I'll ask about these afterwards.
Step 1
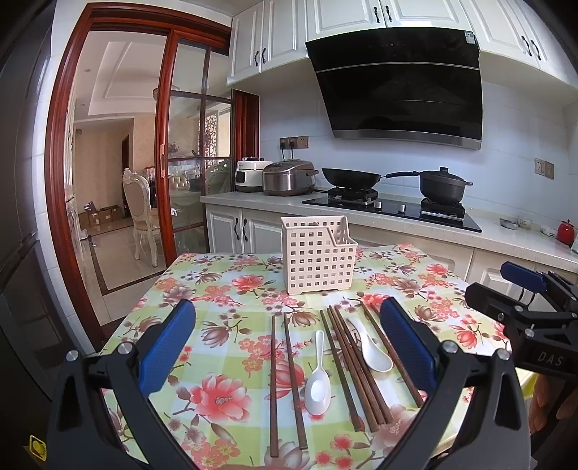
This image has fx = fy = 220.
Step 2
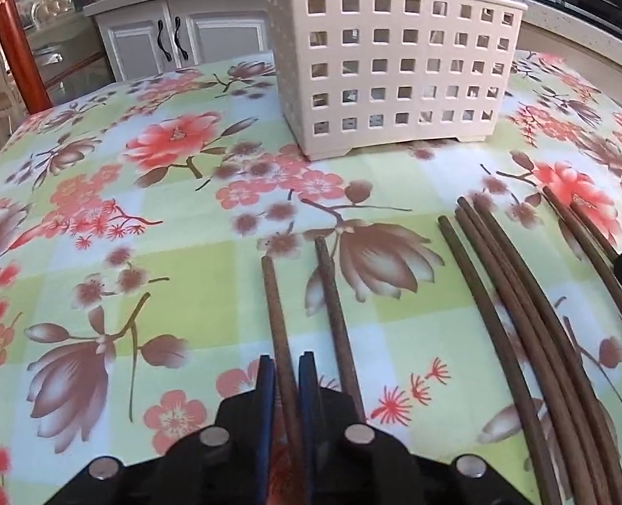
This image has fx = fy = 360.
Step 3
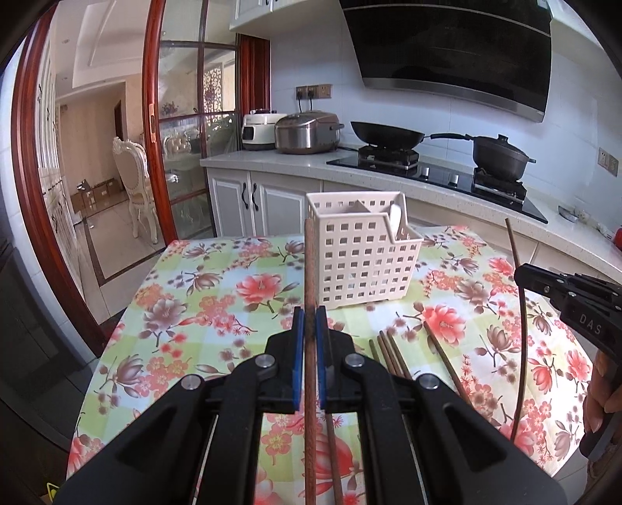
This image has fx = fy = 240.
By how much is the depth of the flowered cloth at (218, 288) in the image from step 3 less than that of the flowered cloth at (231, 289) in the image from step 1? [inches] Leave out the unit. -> 3.8
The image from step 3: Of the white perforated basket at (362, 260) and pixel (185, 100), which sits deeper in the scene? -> pixel (185, 100)
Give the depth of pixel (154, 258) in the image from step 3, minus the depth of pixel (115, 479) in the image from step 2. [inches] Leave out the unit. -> 69.3
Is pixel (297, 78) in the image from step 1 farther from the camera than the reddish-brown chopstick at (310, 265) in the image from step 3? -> yep
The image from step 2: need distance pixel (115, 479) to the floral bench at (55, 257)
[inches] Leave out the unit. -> 6.6
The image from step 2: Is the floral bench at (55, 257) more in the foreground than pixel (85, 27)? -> yep
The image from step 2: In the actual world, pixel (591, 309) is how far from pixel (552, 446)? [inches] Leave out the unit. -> 3.1
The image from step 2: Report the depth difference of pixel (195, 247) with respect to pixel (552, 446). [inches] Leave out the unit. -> 2.8
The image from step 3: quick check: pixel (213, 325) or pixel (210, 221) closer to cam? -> pixel (213, 325)
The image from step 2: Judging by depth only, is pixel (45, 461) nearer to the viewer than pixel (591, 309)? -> yep
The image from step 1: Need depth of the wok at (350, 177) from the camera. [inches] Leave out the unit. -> 39.0
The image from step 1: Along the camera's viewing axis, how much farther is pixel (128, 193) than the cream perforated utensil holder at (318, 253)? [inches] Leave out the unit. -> 63.3
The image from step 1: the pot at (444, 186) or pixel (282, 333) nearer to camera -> pixel (282, 333)
